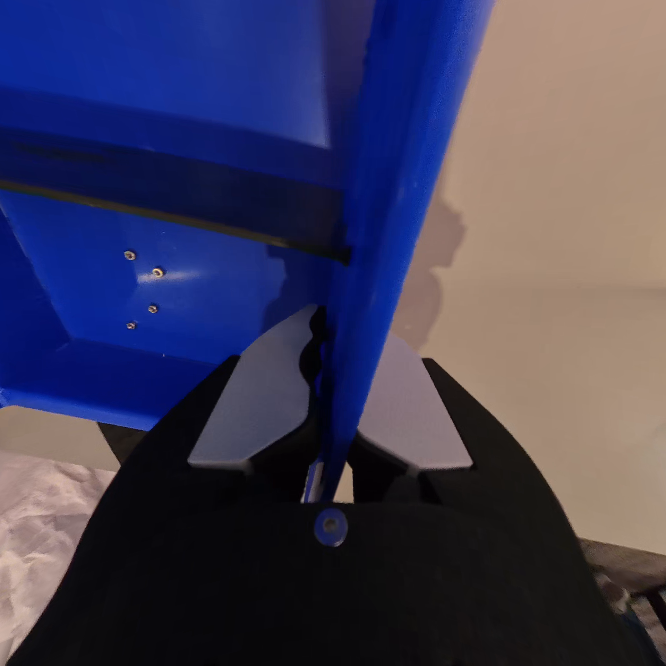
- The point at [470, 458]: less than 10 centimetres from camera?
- yep
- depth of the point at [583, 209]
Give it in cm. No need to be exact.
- ~12 centimetres
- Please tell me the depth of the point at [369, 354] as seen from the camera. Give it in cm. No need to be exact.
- ~6 centimetres
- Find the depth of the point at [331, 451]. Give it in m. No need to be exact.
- ~0.07 metres
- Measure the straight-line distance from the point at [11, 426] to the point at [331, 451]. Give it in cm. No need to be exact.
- ~43 centimetres
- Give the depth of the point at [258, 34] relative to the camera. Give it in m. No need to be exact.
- ~0.10 metres
